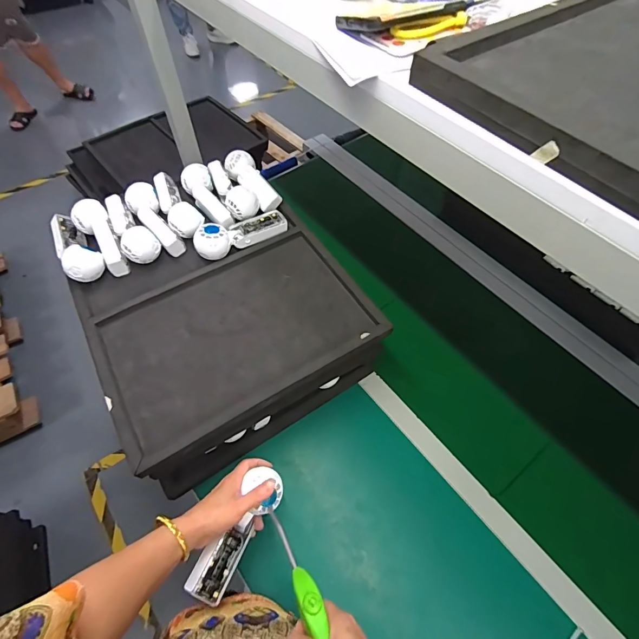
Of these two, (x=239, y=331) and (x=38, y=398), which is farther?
(x=38, y=398)

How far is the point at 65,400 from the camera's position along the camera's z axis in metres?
1.506

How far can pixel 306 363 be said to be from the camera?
1.846ft

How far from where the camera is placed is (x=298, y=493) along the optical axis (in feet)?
2.066

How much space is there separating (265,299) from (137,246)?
0.243 meters

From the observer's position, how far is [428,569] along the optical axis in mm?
575

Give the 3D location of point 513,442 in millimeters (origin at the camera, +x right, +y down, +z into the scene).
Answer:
(345, 219, 660)

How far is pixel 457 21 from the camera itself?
395 millimetres

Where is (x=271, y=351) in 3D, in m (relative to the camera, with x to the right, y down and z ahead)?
(-0.076, 0.051, 0.582)

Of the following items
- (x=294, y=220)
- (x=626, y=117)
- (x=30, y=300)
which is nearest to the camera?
(x=626, y=117)

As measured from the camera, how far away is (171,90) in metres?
0.757

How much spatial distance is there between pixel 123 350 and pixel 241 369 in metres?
0.197

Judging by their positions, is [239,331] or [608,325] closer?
[239,331]

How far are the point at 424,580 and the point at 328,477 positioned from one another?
0.679 feet

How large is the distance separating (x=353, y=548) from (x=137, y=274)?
0.598m

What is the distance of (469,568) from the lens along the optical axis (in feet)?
1.878

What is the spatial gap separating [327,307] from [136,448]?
35.4 cm

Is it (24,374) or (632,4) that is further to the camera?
(24,374)

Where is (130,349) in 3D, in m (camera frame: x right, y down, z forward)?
(-0.302, 0.047, 0.593)

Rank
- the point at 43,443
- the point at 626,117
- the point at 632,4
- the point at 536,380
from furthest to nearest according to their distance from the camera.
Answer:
the point at 43,443 > the point at 536,380 > the point at 632,4 > the point at 626,117

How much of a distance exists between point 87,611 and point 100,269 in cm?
50.1

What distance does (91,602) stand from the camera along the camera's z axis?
35.4cm

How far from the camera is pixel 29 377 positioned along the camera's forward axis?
5.293 feet
